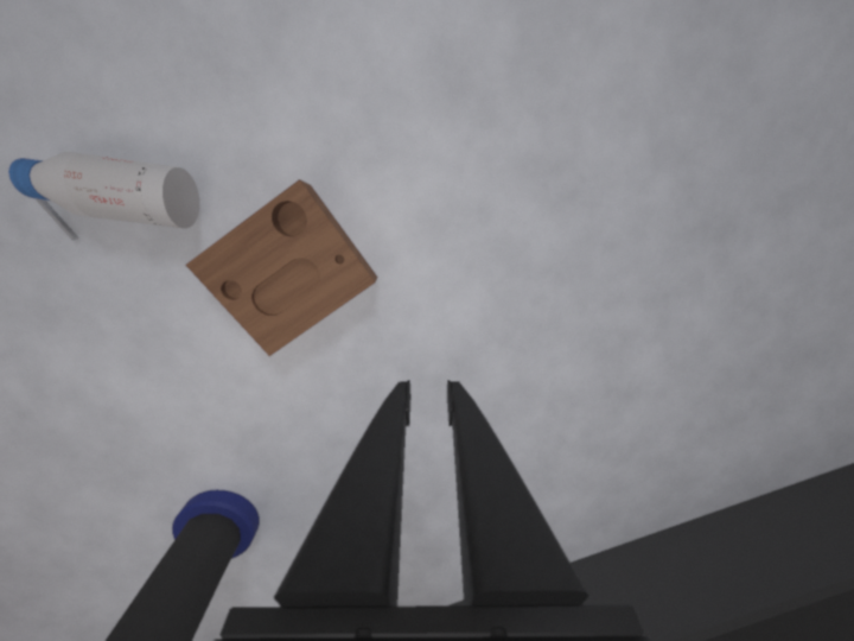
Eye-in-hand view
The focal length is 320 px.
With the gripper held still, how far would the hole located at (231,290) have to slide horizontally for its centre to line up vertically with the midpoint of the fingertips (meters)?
0.16 meters
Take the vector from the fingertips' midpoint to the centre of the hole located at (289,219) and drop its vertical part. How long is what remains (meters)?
0.13 meters
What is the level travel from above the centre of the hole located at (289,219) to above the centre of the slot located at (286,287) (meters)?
0.06 meters
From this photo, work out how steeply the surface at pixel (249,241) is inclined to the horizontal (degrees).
0 deg
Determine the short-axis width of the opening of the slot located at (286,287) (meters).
0.03 meters
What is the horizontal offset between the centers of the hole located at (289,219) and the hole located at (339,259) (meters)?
0.05 meters
